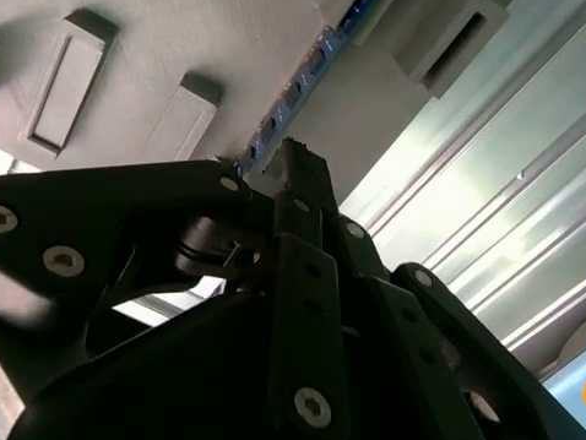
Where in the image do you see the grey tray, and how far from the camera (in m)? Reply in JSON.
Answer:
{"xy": [70, 83], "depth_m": 0.181}

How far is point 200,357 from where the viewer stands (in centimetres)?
7.5

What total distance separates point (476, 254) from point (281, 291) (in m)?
0.193

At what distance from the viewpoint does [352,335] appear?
98 millimetres

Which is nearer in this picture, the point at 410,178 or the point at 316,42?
the point at 316,42

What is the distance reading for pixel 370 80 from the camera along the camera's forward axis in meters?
0.194

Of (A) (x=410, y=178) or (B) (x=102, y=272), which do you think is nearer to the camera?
(B) (x=102, y=272)

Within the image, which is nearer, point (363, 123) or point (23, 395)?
point (23, 395)

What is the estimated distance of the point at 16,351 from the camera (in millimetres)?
69

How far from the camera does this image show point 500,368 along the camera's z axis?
0.344ft

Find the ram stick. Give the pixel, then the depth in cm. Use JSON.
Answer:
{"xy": [342, 26], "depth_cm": 16.3}

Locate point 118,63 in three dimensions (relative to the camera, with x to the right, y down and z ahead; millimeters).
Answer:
(-69, -62, 186)

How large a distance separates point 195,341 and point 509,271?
0.224 meters

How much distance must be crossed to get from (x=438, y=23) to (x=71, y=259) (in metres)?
0.147

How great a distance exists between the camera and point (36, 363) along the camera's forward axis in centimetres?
6.9

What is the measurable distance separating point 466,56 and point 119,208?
13.2cm

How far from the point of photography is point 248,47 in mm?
185

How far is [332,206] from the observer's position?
0.445 feet

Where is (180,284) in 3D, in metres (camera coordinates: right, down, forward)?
(-0.026, 0.015, 0.111)
